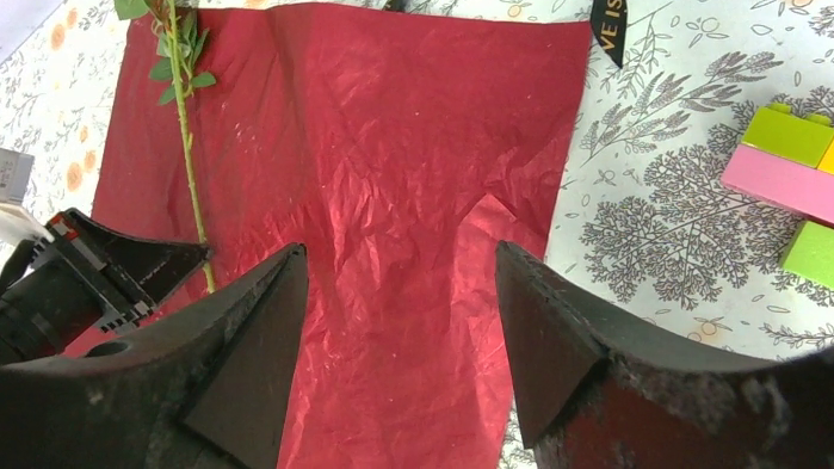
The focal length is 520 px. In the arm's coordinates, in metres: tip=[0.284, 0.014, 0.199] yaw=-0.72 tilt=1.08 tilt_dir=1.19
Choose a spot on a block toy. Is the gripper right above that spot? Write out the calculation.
Block toy: pixel (825, 257)
Spot straight below the gripper: (574, 246)
Offset right in the picture ≈ 0.117 m
Offset up in the picture ≈ -0.004 m
Picture right, in the arm's axes = (cos(yaw), sin(yaw)) = (cos(-0.72), sin(-0.72)) = (0.752, -0.659)
Picture up, in the arm's axes = (-sin(yaw), cos(yaw)) = (0.659, 0.752)
Move = offset right · picture right + offset up · picture up = 0.117 · (0.752, -0.659) + (-0.004) · (0.659, 0.752) = (0.085, -0.080) m
Target = tip + move = (0.284, 0.014) + (0.085, -0.080) = (0.369, -0.066) m
Length of the move = √(0.085² + (-0.080)²) = 0.117 m
Lined up (within 0.02 m)? 0.117 ≥ 0.02, so no
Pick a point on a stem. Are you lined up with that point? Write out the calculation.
Stem: pixel (178, 66)
Spot straight below the gripper: (574, 246)
Offset right in the picture ≈ -0.368 m
Offset up in the picture ≈ 0.176 m
Picture right, in the arm's axes = (cos(yaw), sin(yaw)) = (cos(-0.72), sin(-0.72)) = (0.752, -0.659)
Picture up, in the arm's axes = (-sin(yaw), cos(yaw)) = (0.659, 0.752)
Move = offset right · picture right + offset up · picture up = -0.368 · (0.752, -0.659) + 0.176 · (0.659, 0.752) = (-0.161, 0.375) m
Target = tip + move = (0.284, 0.014) + (-0.161, 0.375) = (0.123, 0.389) m
Length of the move = √((-0.161)² + 0.375²) = 0.408 m
Lined up (within 0.02 m)? 0.408 ≥ 0.02, so no
